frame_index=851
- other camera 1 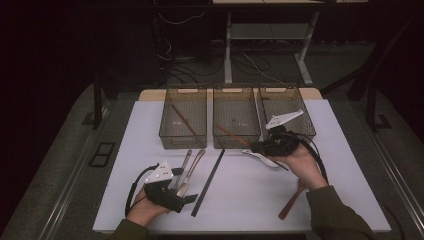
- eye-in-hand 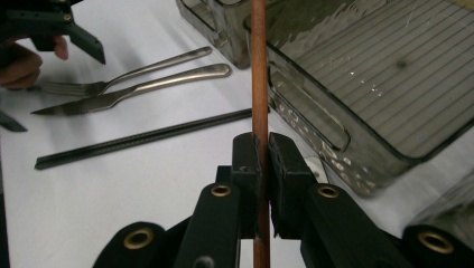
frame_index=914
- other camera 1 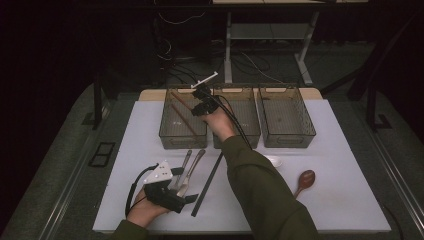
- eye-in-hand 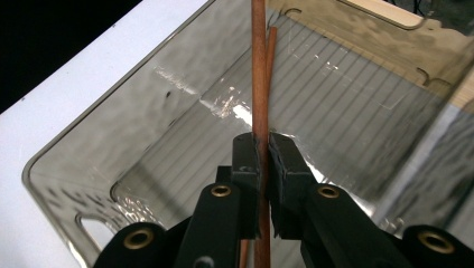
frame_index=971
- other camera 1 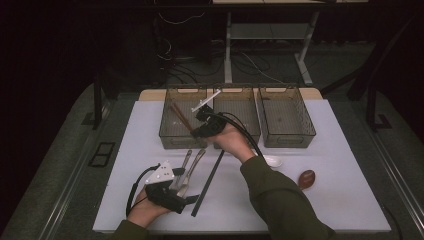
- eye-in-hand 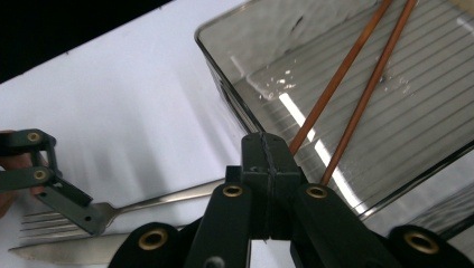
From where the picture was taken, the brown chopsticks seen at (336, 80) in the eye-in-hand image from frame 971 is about 22 cm away.
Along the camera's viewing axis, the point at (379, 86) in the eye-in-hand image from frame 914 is 21 cm out.
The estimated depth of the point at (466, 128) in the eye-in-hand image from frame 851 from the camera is 12 cm.
